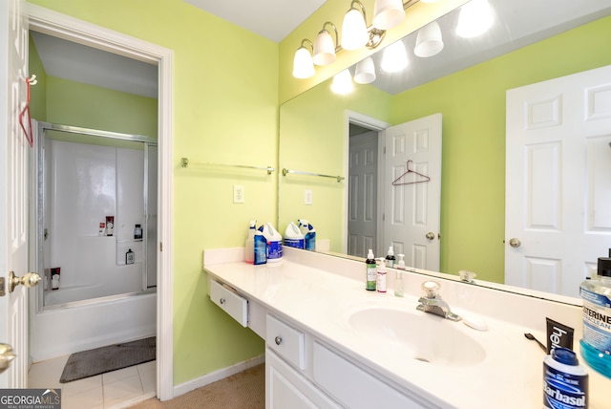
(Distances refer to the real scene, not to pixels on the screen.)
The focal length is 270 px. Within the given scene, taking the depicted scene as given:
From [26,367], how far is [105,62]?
2172 mm

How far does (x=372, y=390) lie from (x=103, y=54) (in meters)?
2.74

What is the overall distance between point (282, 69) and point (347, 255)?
4.59ft

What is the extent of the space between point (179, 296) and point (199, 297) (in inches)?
4.5

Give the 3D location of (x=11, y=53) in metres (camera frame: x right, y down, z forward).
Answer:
(-0.79, -0.41, 0.73)

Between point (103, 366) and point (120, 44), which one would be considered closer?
point (120, 44)

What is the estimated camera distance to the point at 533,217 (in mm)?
875

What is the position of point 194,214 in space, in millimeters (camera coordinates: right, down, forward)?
(-679, 61, 1639)

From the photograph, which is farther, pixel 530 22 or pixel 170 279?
pixel 170 279

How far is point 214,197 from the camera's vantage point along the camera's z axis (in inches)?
67.2

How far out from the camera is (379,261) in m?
1.26

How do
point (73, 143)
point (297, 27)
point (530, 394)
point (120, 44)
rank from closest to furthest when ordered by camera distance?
point (530, 394) < point (120, 44) < point (297, 27) < point (73, 143)

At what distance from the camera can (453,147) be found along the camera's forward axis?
1.07 metres

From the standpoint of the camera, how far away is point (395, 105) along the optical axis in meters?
1.27

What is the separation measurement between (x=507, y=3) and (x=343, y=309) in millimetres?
1230

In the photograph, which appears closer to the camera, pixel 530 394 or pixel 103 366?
pixel 530 394

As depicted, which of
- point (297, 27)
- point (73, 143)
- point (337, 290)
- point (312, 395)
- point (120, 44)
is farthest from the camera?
point (73, 143)

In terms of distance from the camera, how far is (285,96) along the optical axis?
6.28ft

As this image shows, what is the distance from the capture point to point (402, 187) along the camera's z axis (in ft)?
4.10

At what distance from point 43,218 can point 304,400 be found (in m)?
2.57

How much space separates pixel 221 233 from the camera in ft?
5.71

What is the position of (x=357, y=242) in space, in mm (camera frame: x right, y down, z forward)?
(285, 207, 1472)

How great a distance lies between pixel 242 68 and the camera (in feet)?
5.97
